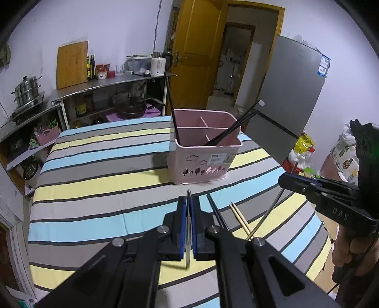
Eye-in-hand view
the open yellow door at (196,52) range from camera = 139 cm.
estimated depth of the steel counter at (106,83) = 91 cm.
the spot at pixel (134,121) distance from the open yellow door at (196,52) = 149 cm.
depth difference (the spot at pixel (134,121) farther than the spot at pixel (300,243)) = 29 cm.
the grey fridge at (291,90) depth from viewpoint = 83 cm.
